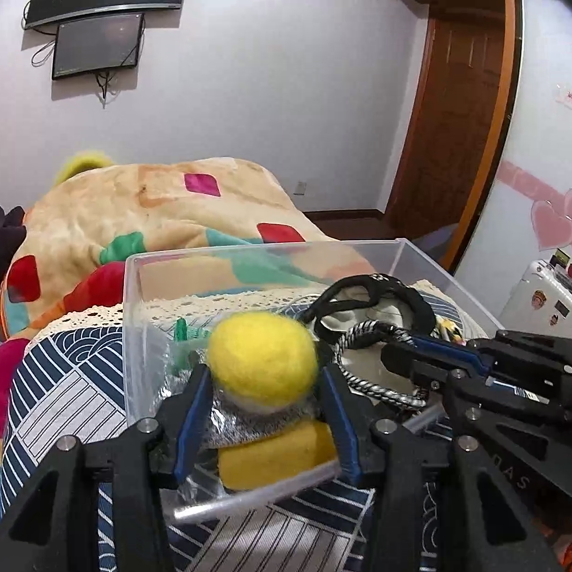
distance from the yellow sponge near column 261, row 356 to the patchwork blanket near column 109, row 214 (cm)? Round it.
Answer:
The distance is about 55 cm.
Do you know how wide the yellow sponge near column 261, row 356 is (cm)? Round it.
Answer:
Just about 4 cm.
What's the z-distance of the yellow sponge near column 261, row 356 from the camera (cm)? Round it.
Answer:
Around 10 cm.
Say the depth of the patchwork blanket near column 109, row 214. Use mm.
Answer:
The depth is 504 mm.
